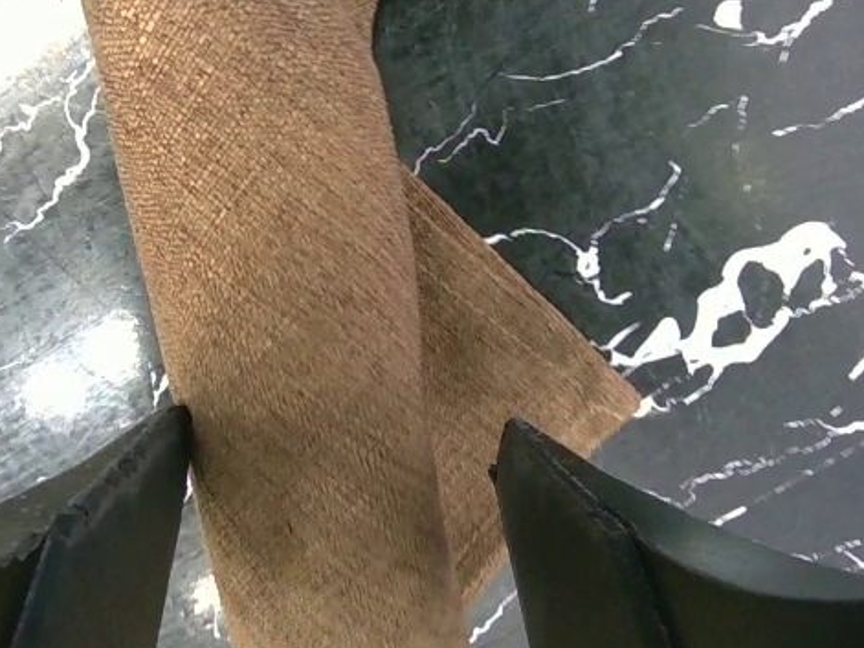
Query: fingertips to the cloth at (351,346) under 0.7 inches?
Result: no
